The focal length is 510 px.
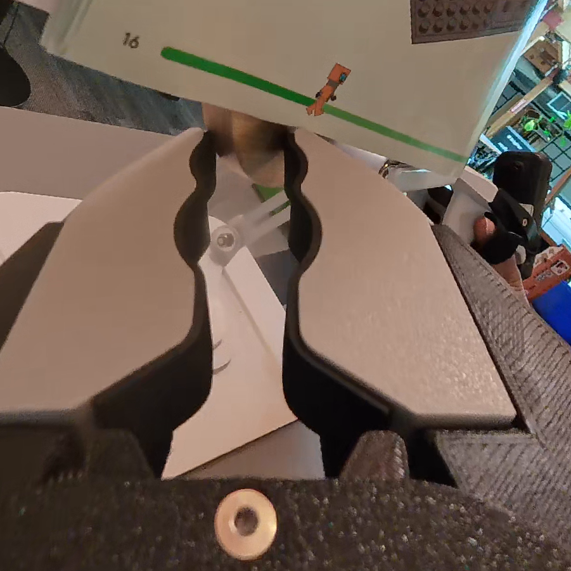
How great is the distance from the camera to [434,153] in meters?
0.15

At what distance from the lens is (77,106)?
170.0 cm

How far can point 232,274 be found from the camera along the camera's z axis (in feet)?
1.29

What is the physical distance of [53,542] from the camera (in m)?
0.05
